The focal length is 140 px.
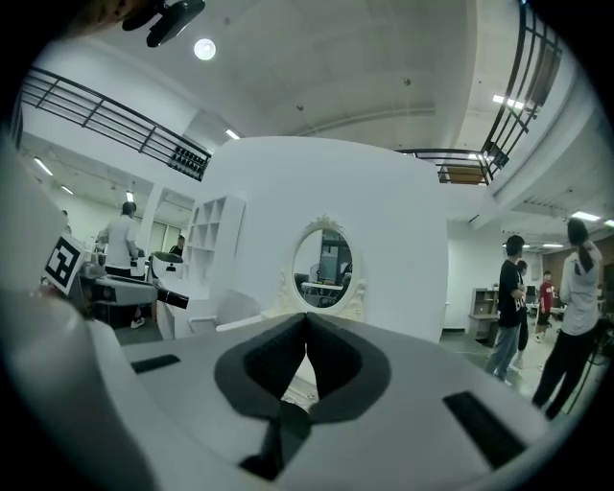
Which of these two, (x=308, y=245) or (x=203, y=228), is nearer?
(x=308, y=245)

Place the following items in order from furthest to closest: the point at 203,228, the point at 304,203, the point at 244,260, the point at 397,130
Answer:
1. the point at 397,130
2. the point at 203,228
3. the point at 244,260
4. the point at 304,203

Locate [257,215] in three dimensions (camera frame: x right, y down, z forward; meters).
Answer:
(-0.540, -0.318, 1.522)

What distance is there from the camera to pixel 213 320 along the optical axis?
123.5cm

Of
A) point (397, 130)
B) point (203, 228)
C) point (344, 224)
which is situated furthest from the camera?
point (397, 130)

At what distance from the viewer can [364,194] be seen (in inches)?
38.39

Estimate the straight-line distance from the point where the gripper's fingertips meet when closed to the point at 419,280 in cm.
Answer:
92.0

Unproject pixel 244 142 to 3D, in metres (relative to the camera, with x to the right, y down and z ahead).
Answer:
(-1.193, -1.941, 2.294)

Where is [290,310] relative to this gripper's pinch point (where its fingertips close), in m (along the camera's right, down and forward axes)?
(-0.120, 0.449, 0.934)

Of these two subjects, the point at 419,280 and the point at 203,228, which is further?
the point at 203,228

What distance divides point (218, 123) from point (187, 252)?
417.5 cm

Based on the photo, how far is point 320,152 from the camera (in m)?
1.268

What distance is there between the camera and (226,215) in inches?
60.96

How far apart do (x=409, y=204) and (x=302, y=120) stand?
4.893 metres

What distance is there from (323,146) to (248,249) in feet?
4.307

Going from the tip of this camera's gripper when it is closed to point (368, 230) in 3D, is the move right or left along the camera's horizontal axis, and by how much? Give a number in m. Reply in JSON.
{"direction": "right", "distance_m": 0.416}

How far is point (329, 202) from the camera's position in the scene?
1097 millimetres

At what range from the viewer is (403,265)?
30.49 inches

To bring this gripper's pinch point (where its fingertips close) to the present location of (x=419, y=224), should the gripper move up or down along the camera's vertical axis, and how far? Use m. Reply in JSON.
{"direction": "up", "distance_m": 0.175}

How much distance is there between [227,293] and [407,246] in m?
1.736

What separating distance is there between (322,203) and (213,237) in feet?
4.357

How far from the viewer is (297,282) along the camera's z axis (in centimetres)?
109.8

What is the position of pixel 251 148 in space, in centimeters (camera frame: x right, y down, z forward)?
(-91.0, -159.1, 205.1)

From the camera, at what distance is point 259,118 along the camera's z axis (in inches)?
146.31

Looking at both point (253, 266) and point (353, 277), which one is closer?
point (353, 277)

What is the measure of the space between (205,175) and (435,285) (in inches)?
171.50

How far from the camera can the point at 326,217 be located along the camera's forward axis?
1.037 meters
